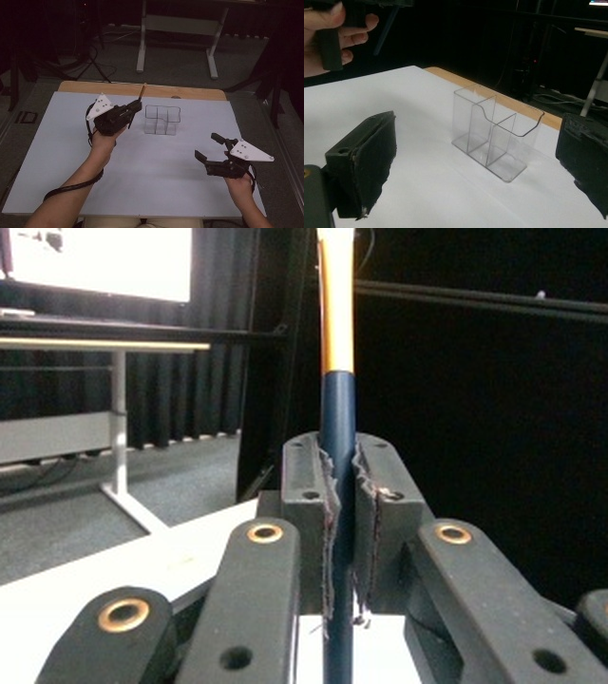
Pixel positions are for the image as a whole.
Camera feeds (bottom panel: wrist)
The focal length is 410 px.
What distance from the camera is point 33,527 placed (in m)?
1.522

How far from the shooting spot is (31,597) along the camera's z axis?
38.9cm

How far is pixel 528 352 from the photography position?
1.092 meters

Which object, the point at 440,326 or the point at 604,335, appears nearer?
the point at 604,335

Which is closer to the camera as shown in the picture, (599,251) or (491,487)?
(599,251)

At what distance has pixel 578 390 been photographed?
103.6 cm

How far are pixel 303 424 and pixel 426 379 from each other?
490 millimetres

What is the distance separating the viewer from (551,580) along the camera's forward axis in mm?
1136

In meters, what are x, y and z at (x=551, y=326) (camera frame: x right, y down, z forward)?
(0.627, -0.330, 1.049)

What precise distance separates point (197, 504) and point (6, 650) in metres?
1.587

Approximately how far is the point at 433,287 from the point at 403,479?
48.26 inches

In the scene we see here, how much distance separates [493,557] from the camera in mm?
66

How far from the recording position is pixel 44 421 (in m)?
1.503

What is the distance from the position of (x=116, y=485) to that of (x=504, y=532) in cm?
148.6

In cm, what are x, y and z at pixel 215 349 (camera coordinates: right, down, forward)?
(-53.6, -65.0, 249.1)

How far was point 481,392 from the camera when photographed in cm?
118.3

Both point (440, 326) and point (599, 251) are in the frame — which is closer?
point (599, 251)
